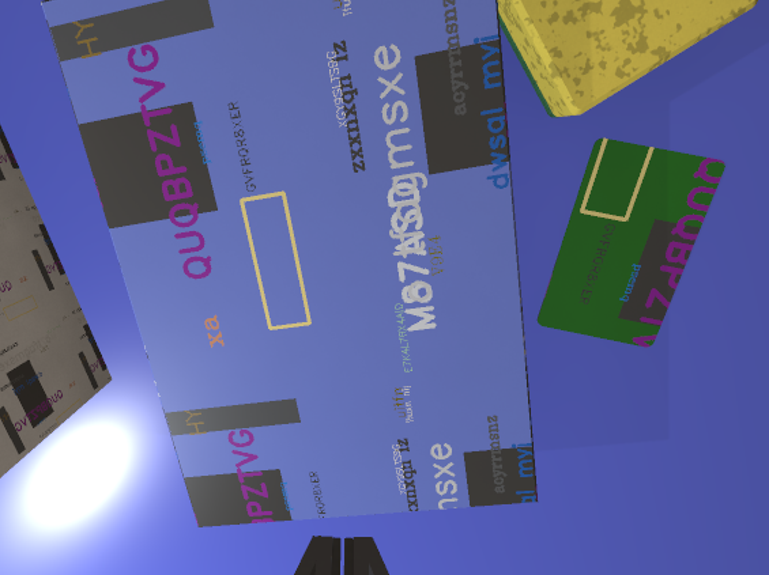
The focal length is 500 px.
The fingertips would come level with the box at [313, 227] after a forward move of 4 inches.
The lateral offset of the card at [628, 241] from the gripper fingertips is 5 inches to the right.
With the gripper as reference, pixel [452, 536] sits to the right.
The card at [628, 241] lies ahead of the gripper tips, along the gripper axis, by 5 inches.
